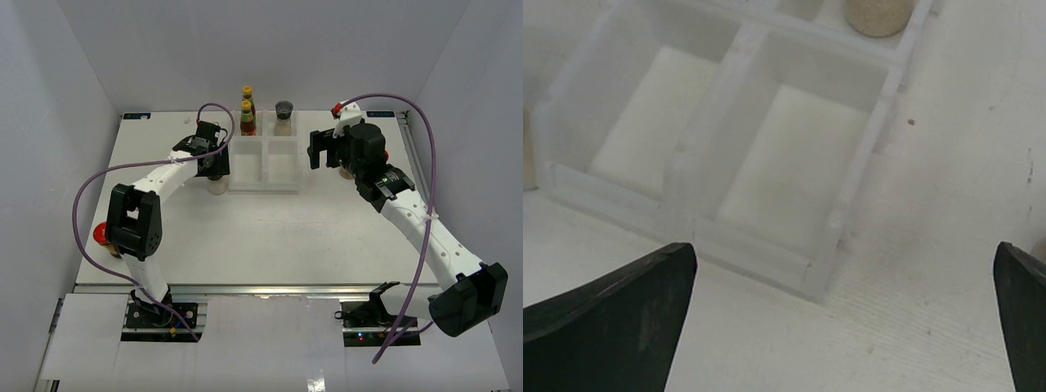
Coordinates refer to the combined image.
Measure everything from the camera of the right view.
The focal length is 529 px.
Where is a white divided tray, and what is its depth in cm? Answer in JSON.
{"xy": [750, 238], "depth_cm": 38.6}
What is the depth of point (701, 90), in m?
0.476
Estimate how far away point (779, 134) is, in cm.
46.0
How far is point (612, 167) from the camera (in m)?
0.449
